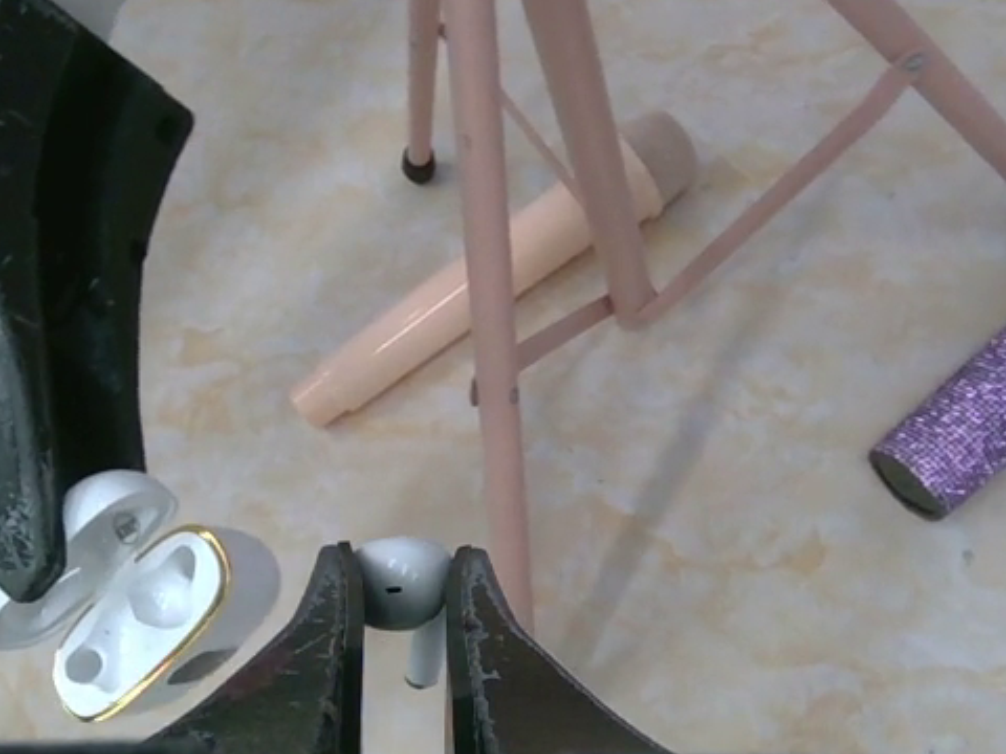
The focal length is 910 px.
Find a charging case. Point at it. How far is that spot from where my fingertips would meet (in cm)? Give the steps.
Where the fingertips would meet: at (416, 569), depth ≈ 14.9 cm
Charging case: at (141, 593), depth ≈ 19.2 cm
Ahead = object depth - fingertip depth = 19.2 - 14.9 = 4.3 cm
Right of the fingertips ≈ -5.9 cm
Down from the fingertips ≈ 1.1 cm
Distance = √(ahead² + right² + down²) = √(4.3² + (-5.9)² + 1.1²) = 7.4 cm
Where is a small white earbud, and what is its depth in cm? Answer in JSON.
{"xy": [405, 562], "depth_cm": 13.3}
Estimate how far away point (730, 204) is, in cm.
45.5
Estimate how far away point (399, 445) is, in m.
0.455
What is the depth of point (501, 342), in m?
0.271
